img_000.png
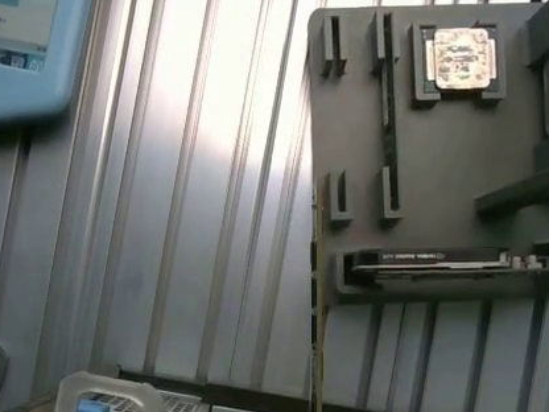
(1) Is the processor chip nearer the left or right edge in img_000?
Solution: Right.
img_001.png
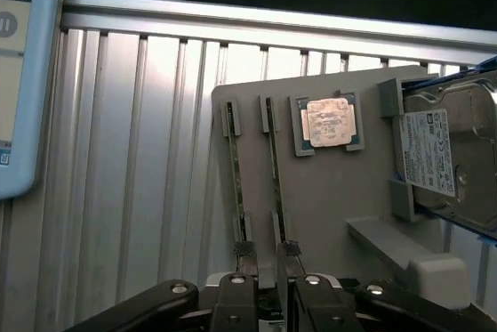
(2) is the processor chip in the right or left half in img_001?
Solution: Right.
